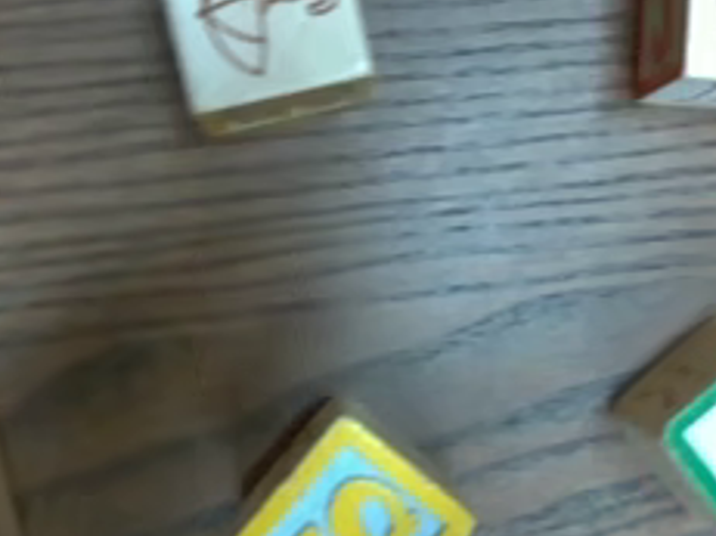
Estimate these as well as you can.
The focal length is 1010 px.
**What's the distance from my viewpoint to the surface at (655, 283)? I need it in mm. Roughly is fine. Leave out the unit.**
196

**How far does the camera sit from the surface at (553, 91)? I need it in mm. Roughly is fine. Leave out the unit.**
195

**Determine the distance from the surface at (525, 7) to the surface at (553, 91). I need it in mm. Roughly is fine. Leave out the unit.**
16

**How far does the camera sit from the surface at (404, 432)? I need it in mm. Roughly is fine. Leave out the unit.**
195

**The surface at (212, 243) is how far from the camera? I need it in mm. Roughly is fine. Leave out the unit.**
194

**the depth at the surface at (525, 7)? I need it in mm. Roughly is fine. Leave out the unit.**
195

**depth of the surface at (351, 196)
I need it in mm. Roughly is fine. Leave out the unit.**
194

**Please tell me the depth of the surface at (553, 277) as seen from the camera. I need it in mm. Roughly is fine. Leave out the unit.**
196

